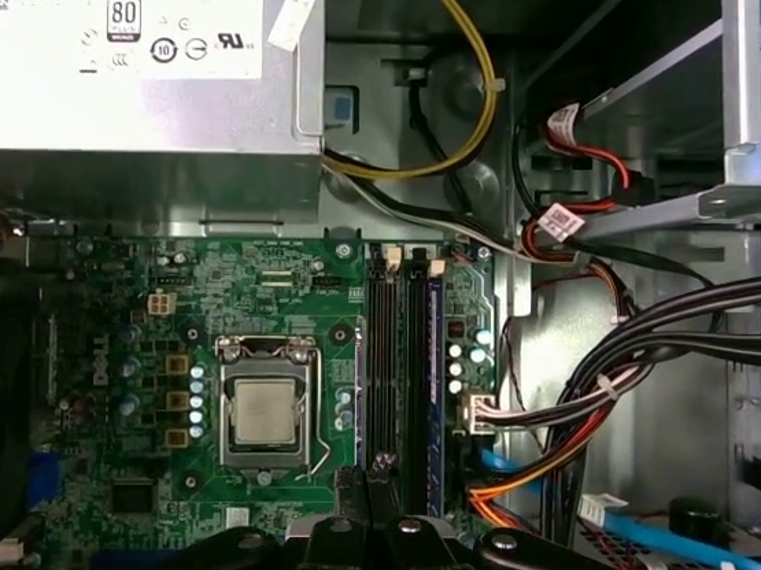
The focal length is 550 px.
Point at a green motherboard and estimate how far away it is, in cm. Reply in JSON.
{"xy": [221, 372], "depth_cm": 27.1}
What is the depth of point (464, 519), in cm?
26.5
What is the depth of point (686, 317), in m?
0.216
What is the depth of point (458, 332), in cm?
27.4
